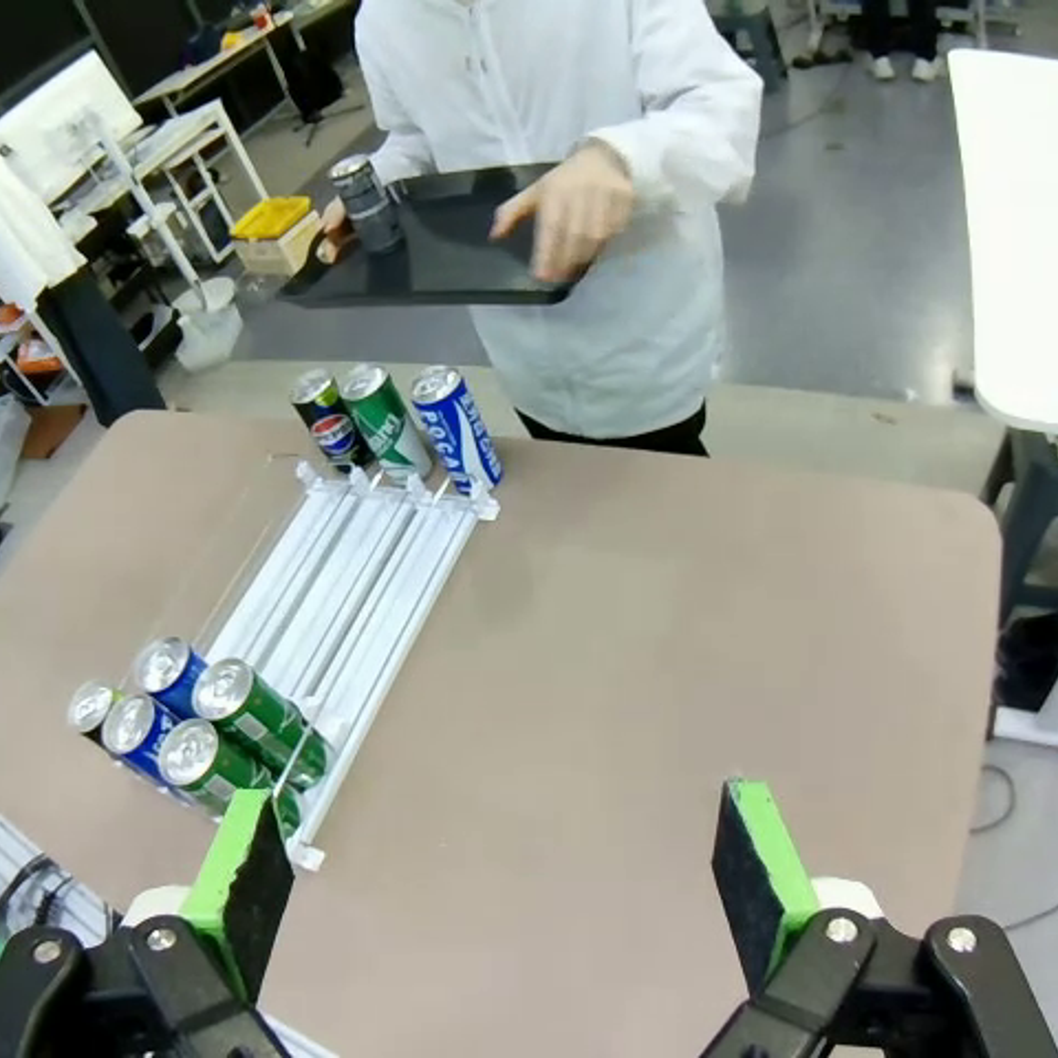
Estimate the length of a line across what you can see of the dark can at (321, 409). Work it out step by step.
Actual span ≈ 11.0 cm
Endpoints: (304, 374), (350, 466)
Apparent span = √((350 − 304)² + (466 − 374)²) = 103 px
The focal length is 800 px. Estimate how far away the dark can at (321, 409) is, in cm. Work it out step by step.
Distance = focal length × actual span / apparent span = 800 × 11.0 / 103 = 85.4 cm
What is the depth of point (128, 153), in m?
2.752
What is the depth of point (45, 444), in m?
2.904
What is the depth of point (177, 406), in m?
2.829
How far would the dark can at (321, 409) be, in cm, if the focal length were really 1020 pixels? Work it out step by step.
Distance = focal length × actual span / apparent span = 1020 × 11.0 / 103 = 108.9 cm
